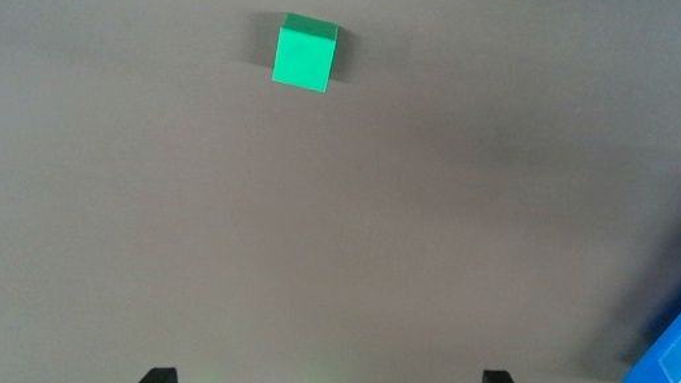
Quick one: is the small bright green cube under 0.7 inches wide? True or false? False
